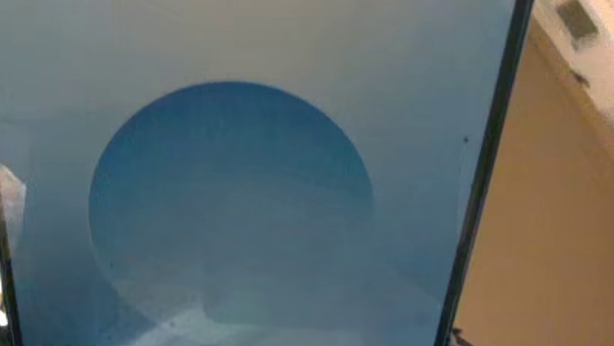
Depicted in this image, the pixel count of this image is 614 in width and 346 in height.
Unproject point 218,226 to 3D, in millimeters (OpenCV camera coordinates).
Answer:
(-14, 8, 76)

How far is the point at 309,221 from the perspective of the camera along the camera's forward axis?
0.253 ft

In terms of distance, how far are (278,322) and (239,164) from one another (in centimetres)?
2.8

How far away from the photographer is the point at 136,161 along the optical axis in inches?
2.79

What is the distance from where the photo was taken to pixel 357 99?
0.235ft

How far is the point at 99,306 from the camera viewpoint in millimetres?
78

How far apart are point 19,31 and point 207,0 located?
2.6cm

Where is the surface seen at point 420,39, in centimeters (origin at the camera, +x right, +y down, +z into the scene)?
(1.5, -1.8, 7.0)

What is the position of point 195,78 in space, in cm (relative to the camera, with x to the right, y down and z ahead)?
(-1.5, -1.3, 6.8)

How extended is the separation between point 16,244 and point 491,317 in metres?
0.884

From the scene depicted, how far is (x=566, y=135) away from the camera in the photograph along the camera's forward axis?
857mm

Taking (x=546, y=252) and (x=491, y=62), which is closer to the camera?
(x=491, y=62)

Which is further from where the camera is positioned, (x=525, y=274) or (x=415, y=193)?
(x=525, y=274)

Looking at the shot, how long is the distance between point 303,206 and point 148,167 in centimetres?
2.4

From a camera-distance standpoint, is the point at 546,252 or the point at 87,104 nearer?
the point at 87,104

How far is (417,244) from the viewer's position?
8.1cm

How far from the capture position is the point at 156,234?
75 millimetres

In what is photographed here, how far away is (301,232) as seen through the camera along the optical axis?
3.05 inches

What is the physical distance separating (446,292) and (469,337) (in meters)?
0.851

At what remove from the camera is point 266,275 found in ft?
0.260
